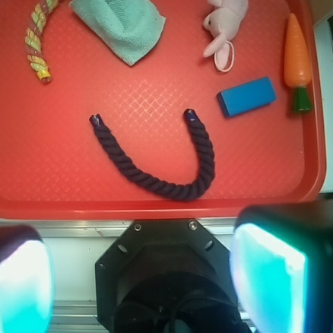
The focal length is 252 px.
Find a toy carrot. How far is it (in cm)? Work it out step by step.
Pixel: (296, 55)
Opposite edges: (284, 63), (310, 62)
Size in pixels = √((310 - 284)² + (63 - 62)²) = 26 px
Actual size ≈ 2.9 cm
Depth = focal length × actual size / size in pixels = 252 × 2.9 / 26 = 28.1 cm
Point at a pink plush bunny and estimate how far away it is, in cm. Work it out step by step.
Pixel: (225, 17)
Opposite edges: (204, 19), (239, 28)
Size in pixels = √((239 - 204)² + (28 - 19)²) = 36 px
Actual size ≈ 4.1 cm
Depth = focal length × actual size / size in pixels = 252 × 4.1 / 36 = 28.7 cm
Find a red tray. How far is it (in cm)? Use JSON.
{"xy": [141, 189], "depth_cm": 28.4}
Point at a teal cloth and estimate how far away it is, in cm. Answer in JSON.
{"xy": [120, 20], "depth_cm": 27.6}
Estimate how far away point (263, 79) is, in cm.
28.5
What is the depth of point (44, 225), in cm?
28.1
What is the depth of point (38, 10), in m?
0.284
